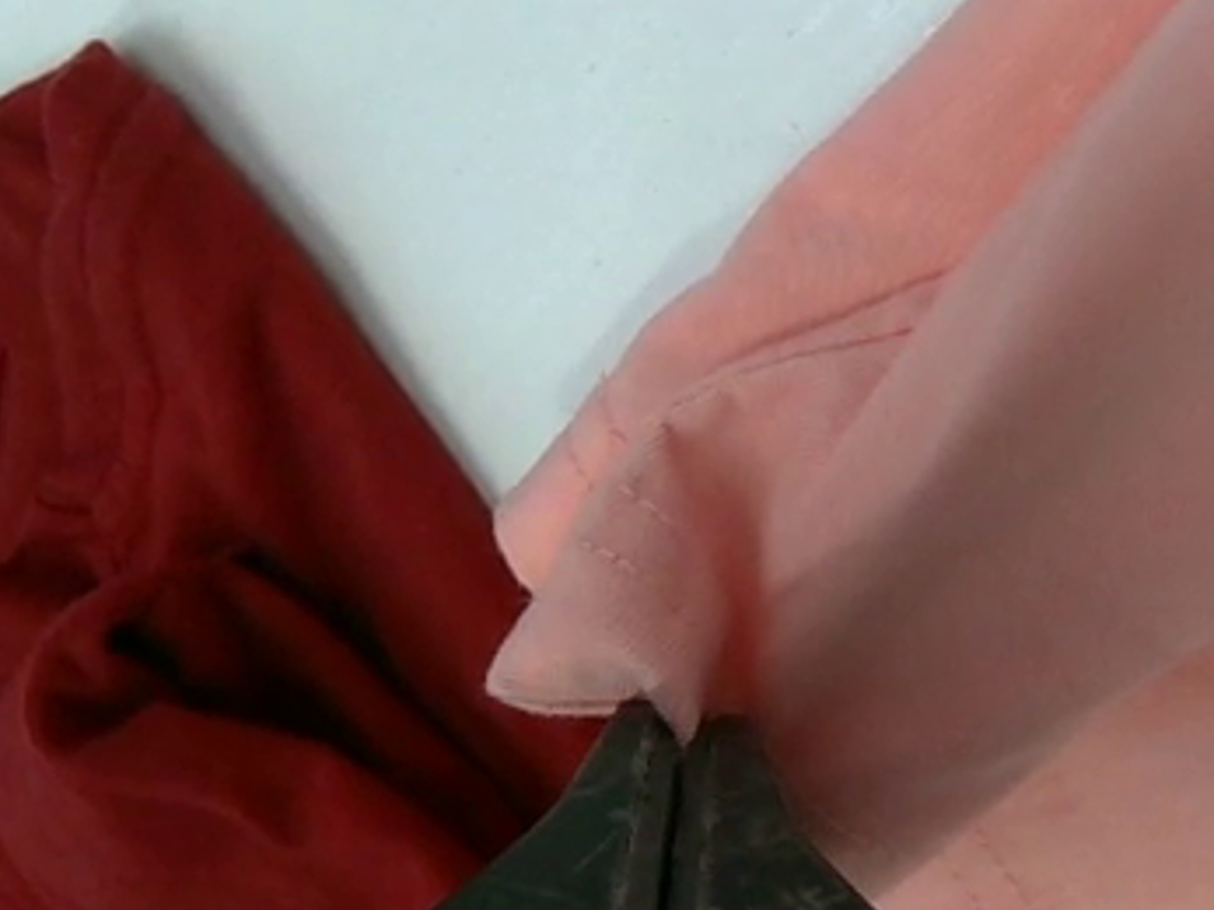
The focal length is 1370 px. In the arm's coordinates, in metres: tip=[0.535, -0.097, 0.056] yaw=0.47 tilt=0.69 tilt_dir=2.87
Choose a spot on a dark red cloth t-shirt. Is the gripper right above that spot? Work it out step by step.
Dark red cloth t-shirt: at (187, 733)
Where the gripper would land: (780, 642)
Gap right in the picture ≈ -0.080 m
Gap up in the picture ≈ -0.025 m
Picture right, in the arm's axes = (cos(yaw), sin(yaw)) = (cos(0.47), sin(0.47)) = (0.892, 0.453)
Picture up, in the arm's axes = (-sin(yaw), cos(yaw)) = (-0.453, 0.892)
Move = gap right * picture right + gap up * picture up = -0.080 * (0.892, 0.453) + (-0.025) * (-0.453, 0.892) = (-0.060, -0.059) m
Goal = tip + move = (0.535, -0.097) + (-0.060, -0.059) = (0.475, -0.156) m
Length of the move = sqrt((-0.060)^2 + (-0.059)^2) = 0.084 m
Lined up (within 0.02 m)? 0.084 >= 0.02, so no
